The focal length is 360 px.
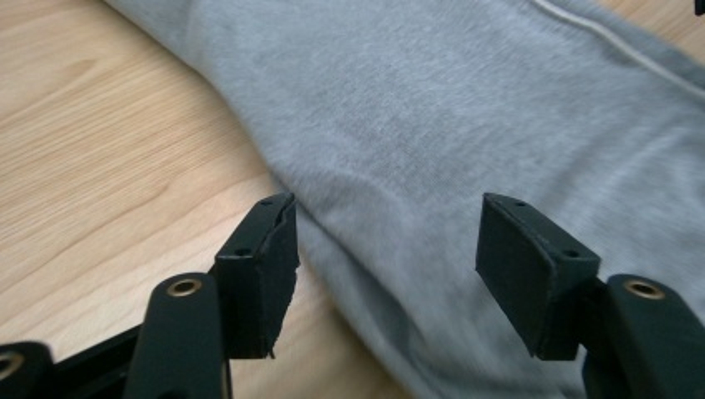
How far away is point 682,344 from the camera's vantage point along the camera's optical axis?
2.01 inches

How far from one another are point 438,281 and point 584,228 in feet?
0.20

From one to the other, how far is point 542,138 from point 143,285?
172 millimetres

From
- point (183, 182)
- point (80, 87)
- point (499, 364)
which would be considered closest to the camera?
point (499, 364)

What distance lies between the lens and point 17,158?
0.509ft

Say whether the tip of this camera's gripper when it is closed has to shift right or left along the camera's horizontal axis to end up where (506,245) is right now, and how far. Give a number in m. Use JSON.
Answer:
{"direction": "right", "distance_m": 0.027}

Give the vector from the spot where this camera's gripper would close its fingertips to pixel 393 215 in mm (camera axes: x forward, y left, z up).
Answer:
(11, -4, 2)

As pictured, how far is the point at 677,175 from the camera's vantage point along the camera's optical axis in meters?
0.14

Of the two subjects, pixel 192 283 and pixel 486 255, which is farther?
pixel 486 255

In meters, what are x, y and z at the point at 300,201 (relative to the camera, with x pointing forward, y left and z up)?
(0.130, 0.019, -0.001)

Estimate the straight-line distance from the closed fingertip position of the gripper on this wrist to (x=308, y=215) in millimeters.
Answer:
29

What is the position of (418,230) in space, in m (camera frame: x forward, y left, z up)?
(0.122, -0.022, -0.010)

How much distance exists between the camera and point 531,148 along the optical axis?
0.15 metres

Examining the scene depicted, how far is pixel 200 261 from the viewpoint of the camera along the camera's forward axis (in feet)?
0.45

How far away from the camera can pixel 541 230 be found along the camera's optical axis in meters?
0.08

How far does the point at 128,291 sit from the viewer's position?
12.9cm

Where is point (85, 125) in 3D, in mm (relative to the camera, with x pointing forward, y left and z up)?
(165, 124, 34)

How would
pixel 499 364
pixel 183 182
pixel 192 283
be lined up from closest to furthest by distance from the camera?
pixel 192 283 → pixel 499 364 → pixel 183 182

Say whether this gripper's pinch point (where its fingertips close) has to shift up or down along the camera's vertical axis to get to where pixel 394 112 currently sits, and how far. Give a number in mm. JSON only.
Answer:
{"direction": "up", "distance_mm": 47}

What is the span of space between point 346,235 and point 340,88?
0.08 m

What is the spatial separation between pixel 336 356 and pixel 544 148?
0.12m

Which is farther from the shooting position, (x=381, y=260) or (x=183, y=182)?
(x=183, y=182)

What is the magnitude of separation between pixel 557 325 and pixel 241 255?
6.3 centimetres

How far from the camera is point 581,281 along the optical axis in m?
0.07

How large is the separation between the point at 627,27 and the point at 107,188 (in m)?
0.26

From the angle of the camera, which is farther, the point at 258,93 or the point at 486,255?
the point at 258,93

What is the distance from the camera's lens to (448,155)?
0.479ft
